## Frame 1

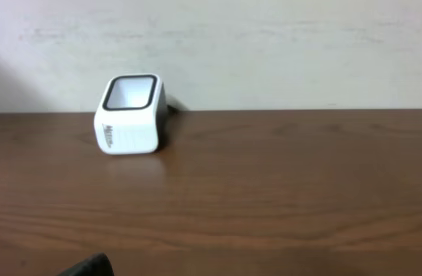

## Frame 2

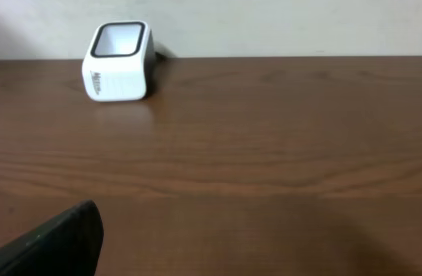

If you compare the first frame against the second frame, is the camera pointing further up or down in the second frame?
down
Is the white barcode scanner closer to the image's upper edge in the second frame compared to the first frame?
yes
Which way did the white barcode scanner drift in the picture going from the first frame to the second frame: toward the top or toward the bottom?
toward the top
